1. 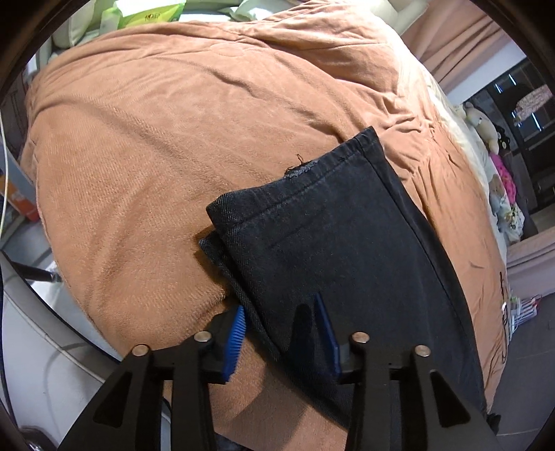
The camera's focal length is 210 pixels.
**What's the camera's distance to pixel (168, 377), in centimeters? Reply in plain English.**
6.3 centimeters from the camera.

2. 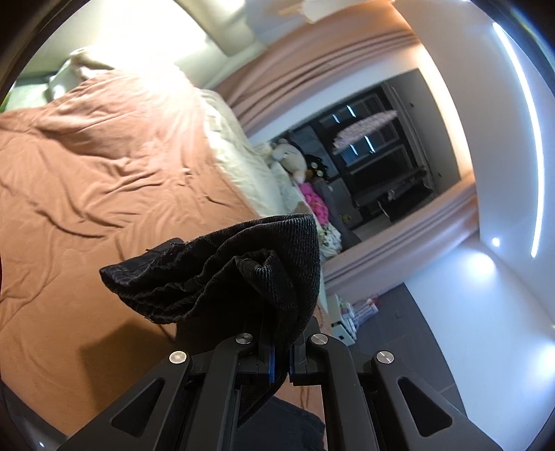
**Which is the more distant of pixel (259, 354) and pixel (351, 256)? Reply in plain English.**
Pixel (351, 256).

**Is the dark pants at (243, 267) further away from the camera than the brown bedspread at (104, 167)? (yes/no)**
No.

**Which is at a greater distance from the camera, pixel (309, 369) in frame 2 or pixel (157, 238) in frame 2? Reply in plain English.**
Pixel (157, 238) in frame 2 is further.

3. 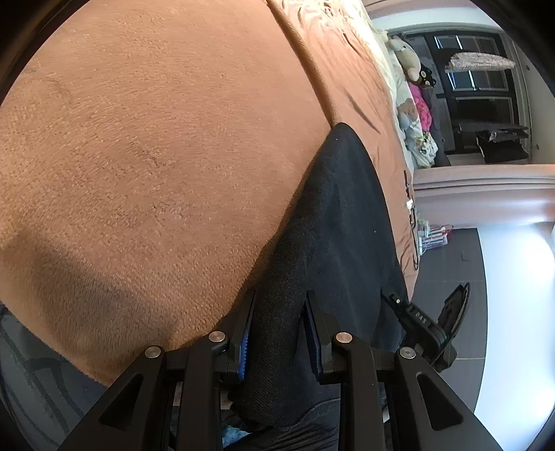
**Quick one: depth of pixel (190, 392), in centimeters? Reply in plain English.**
Pixel (190, 392) sits about 4.8 centimeters away.

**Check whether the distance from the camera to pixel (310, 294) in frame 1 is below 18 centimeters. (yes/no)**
Yes.

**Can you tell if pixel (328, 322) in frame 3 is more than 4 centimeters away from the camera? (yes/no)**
Yes.

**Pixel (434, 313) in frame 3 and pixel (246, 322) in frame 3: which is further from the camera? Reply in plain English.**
pixel (434, 313) in frame 3

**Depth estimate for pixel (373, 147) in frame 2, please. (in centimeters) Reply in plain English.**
Close to 223.7 centimeters.

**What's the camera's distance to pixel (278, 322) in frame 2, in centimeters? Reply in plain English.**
Roughly 8.4 centimeters from the viewpoint.

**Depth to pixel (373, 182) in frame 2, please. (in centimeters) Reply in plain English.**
239.9 centimeters, roughly.

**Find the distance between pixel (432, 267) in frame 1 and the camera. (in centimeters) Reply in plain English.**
22.9 centimeters or so.

